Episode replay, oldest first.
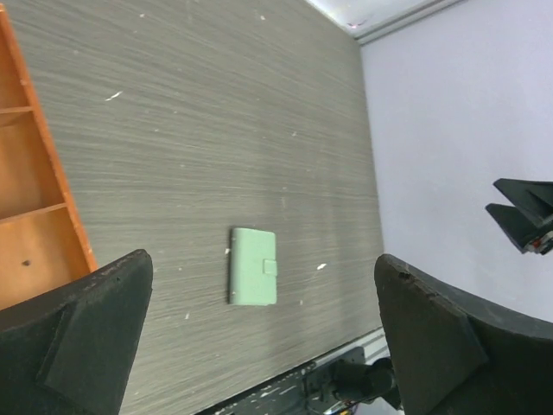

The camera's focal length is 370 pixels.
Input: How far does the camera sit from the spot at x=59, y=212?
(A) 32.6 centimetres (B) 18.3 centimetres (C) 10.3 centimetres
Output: (A) 32.6 centimetres
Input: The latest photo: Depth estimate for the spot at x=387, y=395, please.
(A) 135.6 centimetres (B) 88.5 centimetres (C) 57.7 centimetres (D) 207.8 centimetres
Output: (C) 57.7 centimetres
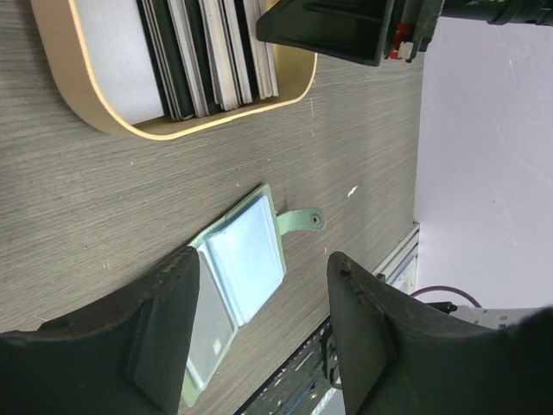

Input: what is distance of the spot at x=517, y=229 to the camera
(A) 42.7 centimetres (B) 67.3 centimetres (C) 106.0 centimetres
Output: (B) 67.3 centimetres
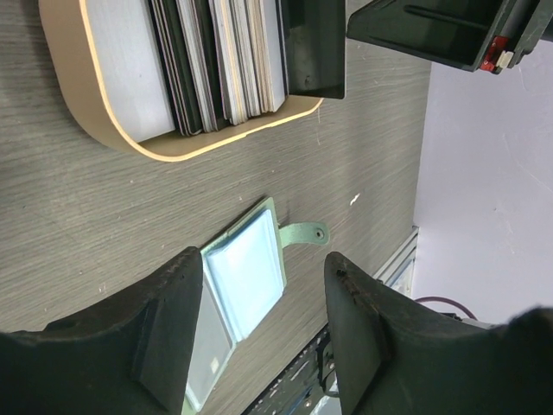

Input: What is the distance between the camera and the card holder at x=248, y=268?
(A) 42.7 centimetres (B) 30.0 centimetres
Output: (B) 30.0 centimetres
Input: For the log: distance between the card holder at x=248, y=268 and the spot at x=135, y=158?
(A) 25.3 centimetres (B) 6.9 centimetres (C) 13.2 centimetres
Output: (C) 13.2 centimetres
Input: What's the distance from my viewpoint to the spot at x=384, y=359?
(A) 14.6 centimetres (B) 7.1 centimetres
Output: (B) 7.1 centimetres
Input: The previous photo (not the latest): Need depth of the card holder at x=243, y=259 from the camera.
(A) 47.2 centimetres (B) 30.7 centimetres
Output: (B) 30.7 centimetres
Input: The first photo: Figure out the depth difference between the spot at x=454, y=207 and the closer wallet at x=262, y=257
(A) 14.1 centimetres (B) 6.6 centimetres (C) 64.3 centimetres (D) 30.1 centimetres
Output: (D) 30.1 centimetres
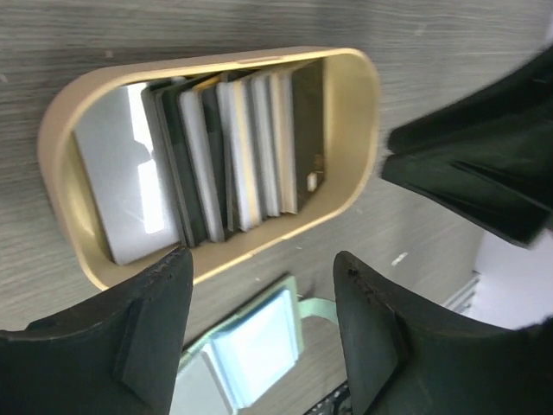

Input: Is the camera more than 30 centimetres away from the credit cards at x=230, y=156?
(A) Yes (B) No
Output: (B) No
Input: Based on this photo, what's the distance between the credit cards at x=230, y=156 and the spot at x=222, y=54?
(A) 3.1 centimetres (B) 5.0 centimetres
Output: (B) 5.0 centimetres
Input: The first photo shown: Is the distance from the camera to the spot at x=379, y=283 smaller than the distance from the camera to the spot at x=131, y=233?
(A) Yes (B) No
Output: (A) Yes
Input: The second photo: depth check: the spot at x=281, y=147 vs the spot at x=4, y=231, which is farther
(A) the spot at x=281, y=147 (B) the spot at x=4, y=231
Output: (A) the spot at x=281, y=147
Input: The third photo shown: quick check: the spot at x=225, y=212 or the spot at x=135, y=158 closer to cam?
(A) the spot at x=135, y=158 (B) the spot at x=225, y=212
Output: (A) the spot at x=135, y=158
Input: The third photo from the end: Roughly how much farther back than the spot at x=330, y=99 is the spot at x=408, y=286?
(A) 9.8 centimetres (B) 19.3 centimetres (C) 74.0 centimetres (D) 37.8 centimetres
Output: (D) 37.8 centimetres
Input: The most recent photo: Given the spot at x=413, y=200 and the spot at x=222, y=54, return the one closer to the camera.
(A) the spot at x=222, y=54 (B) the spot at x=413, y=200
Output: (A) the spot at x=222, y=54
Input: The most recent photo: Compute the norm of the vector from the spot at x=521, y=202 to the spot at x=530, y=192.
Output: 0.9 centimetres
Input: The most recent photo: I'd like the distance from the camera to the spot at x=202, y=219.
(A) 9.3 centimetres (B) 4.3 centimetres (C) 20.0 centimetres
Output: (C) 20.0 centimetres
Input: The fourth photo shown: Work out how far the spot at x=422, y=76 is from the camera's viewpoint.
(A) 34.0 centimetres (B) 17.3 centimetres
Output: (A) 34.0 centimetres
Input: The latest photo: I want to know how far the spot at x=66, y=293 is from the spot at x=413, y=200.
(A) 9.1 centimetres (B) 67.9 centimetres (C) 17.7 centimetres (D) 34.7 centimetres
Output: (D) 34.7 centimetres
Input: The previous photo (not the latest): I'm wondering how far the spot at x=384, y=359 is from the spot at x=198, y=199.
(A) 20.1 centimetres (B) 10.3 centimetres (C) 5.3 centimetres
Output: (A) 20.1 centimetres
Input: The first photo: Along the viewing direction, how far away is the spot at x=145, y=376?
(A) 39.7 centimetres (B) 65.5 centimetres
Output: (A) 39.7 centimetres
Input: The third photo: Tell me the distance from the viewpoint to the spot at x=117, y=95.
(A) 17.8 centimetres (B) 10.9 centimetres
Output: (A) 17.8 centimetres
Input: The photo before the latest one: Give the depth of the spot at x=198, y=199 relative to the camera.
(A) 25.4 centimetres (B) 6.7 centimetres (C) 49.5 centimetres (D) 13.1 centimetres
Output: (A) 25.4 centimetres
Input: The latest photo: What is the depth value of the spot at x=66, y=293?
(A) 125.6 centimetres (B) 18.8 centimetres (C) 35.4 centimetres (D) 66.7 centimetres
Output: (B) 18.8 centimetres
